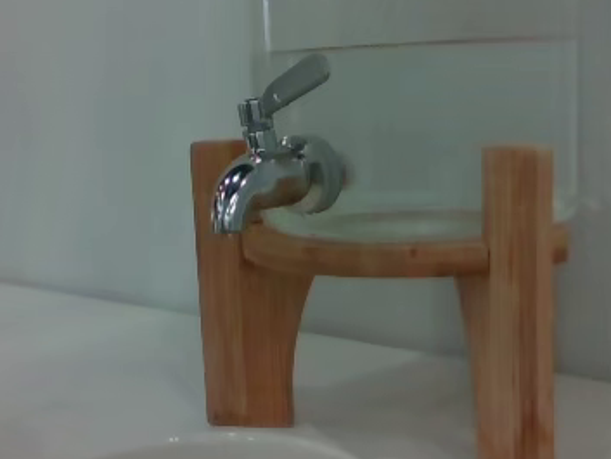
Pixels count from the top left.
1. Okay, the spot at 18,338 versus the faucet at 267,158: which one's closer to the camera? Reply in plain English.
The faucet at 267,158 is nearer the lens.
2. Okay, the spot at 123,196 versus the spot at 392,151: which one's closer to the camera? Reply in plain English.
The spot at 392,151 is nearer the lens.
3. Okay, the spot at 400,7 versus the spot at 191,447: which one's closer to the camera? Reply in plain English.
The spot at 191,447 is nearer the lens.
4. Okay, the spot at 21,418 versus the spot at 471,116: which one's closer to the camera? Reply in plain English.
The spot at 471,116 is nearer the lens.
